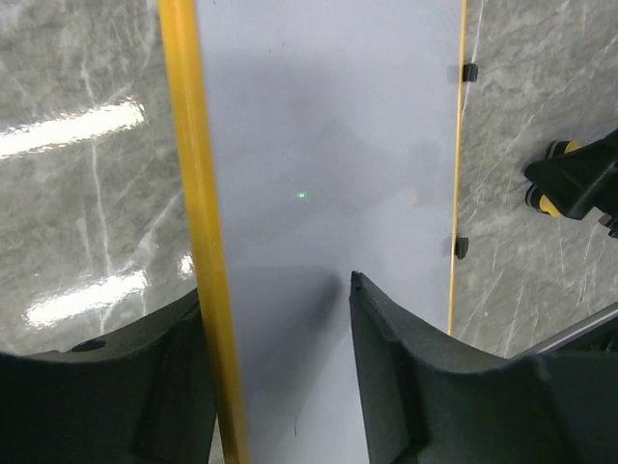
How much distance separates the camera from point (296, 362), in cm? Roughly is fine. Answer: 14 cm.
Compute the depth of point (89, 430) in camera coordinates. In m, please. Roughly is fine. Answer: 0.06 m.
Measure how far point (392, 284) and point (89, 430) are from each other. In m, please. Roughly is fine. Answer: 0.17 m.
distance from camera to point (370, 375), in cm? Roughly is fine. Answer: 11 cm.
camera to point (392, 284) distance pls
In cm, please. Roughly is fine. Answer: 21 cm.
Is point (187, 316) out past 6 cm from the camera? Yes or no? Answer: Yes.
